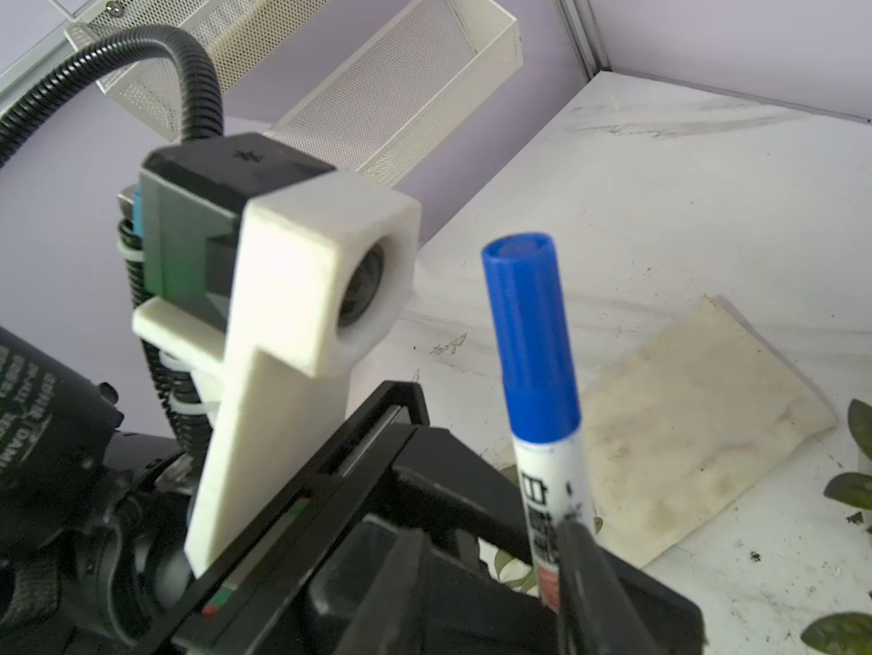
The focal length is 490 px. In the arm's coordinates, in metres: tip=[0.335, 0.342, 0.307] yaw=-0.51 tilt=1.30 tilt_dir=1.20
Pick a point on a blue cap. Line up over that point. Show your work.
Blue cap: at (517, 258)
Where the gripper would land: (522, 580)
Gap right in the image ≈ 0.029 m
Gap up in the image ≈ 0.022 m
Image right, in the arm's axes = (cos(yaw), sin(yaw)) = (cos(-0.51), sin(-0.51)) = (0.873, -0.488)
Image up, in the arm's axes = (-sin(yaw), cos(yaw)) = (0.488, 0.873)
Move = gap right * image right + gap up * image up = 0.029 * (0.873, -0.488) + 0.022 * (0.488, 0.873) = (0.036, 0.005) m
Goal = tip + move = (0.335, 0.342) + (0.036, 0.005) = (0.371, 0.347) m
Length of the move = sqrt(0.036^2 + 0.005^2) = 0.036 m
Lined up before moving (within 0.02 m)? 0.036 >= 0.02, so no
